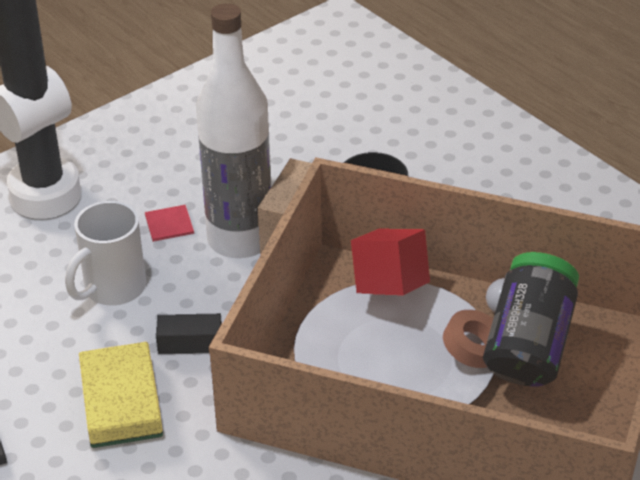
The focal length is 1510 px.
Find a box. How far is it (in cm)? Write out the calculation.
Position in the image: (186, 332)
Opposite edges: (188, 314), (189, 353)
Size in the image = √((189 − 188)² + (353 − 314)²) = 39 px
Physical size ≈ 4.1 cm
Distance from the camera = focal length × physical size / size in the image = 1510 × 4.1 / 39 = 158.7 cm
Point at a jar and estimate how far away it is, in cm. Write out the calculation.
Position in the image: (532, 319)
Opposite edges: (515, 383), (548, 254)
Size in the image = √((548 − 515)² + (383 − 254)²) = 133 px
Physical size ≈ 13.2 cm
Distance from the camera = focal length × physical size / size in the image = 1510 × 13.2 / 133 = 149.9 cm
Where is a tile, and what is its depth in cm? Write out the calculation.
Position in the image: (169, 223)
Opposite edges: (148, 227), (190, 219)
Size in the image = √((190 − 148)² + (227 − 219)²) = 43 px
Physical size ≈ 4.9 cm
Distance from the camera = focal length × physical size / size in the image = 1510 × 4.9 / 43 = 172.1 cm
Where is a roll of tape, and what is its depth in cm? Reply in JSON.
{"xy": [461, 342], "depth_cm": 151.1}
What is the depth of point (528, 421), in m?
1.34
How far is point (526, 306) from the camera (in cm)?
146.8
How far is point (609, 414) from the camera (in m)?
1.50
